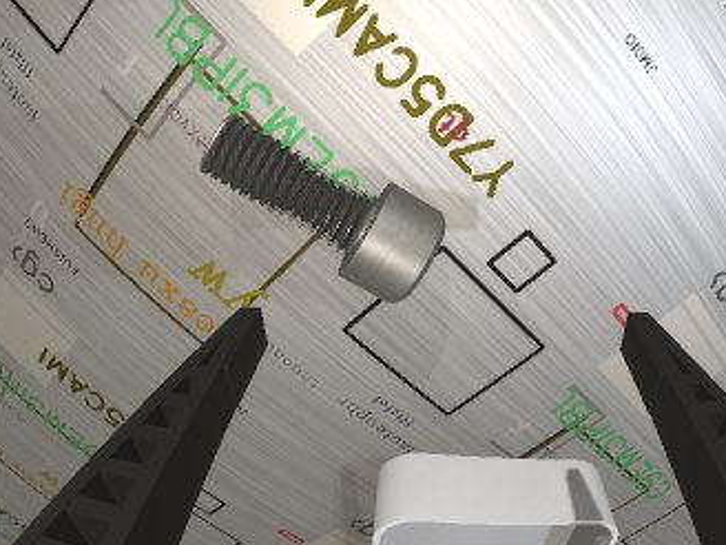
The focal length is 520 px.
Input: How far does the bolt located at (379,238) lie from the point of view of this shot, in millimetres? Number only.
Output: 136
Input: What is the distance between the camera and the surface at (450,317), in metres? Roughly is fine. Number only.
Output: 0.18
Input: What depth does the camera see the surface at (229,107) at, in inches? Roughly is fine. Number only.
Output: 6
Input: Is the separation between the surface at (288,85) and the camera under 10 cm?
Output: No.
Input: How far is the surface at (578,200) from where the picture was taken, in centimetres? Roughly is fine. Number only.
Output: 16
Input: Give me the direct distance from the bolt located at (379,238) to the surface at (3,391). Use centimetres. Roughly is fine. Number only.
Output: 23
